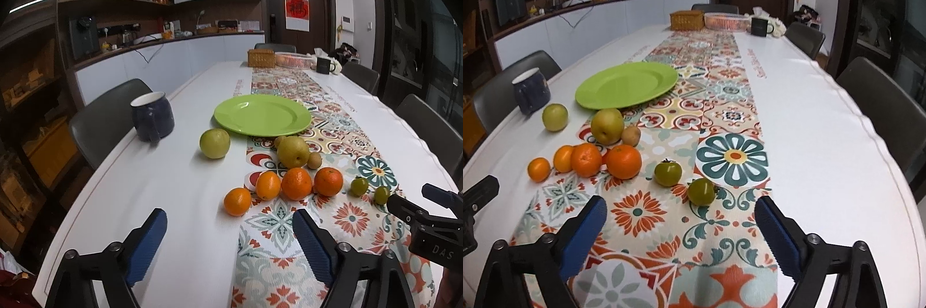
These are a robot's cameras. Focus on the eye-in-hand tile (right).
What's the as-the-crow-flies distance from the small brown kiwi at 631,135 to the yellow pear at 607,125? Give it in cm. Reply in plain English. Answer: The real-world distance between the small brown kiwi at 631,135 and the yellow pear at 607,125 is approximately 3.3 cm.
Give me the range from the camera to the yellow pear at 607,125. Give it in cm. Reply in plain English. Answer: Relative to the camera, the yellow pear at 607,125 sits at a depth of 24.2 cm.
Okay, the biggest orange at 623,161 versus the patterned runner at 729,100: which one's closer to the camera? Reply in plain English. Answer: Of the two, the biggest orange at 623,161 and the patterned runner at 729,100, the one nearest the camera is the biggest orange.
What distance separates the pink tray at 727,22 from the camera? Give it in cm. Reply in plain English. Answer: In camera coordinates, the pink tray at 727,22 has a depth of 83.8 cm.
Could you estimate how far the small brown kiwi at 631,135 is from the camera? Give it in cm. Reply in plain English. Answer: The camera is separated from the small brown kiwi at 631,135 by 25.0 cm.
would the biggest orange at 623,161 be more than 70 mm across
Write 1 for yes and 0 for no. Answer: 0
